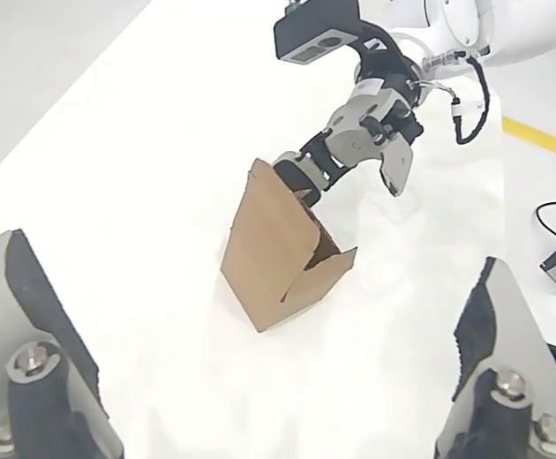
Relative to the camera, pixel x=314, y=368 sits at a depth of 39.9 centimeters.
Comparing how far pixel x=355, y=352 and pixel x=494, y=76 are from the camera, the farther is pixel x=494, y=76.
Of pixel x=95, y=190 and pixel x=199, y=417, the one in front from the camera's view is pixel x=199, y=417.
